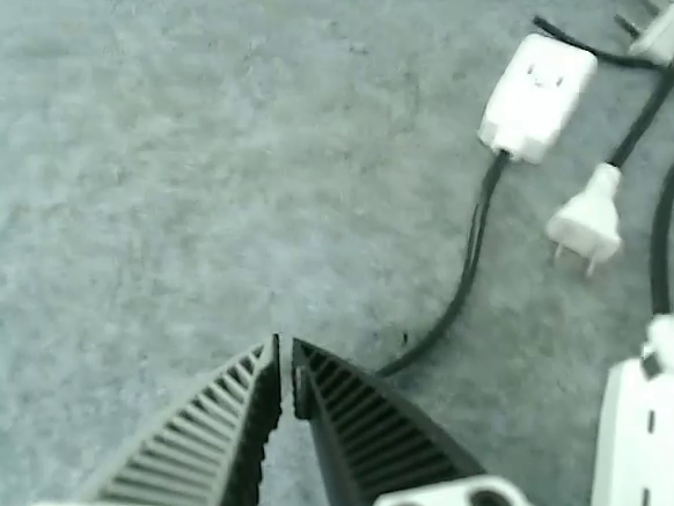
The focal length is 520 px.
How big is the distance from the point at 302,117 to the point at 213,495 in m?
0.19

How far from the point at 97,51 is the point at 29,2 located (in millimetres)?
59

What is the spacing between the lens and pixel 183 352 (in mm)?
190

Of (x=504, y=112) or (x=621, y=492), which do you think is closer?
(x=621, y=492)

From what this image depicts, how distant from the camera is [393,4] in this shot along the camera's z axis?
26.2 cm

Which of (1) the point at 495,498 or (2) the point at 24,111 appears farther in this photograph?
(2) the point at 24,111

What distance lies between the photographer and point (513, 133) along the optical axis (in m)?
0.20

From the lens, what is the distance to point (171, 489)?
0.08 meters

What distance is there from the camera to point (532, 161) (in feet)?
0.70

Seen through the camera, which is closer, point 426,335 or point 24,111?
point 426,335

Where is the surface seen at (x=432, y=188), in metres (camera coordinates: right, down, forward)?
(0.039, -0.027, 0.215)

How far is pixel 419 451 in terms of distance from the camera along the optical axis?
8.7cm

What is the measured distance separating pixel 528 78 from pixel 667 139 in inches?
2.56

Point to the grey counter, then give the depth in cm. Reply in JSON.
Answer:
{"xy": [143, 156], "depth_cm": 23.0}

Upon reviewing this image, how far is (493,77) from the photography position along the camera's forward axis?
23.8 cm

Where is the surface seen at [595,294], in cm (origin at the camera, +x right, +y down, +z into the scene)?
(9.4, 1.5, 19.1)

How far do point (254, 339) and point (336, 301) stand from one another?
1.31 inches

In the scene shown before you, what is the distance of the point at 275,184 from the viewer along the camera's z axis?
0.722ft
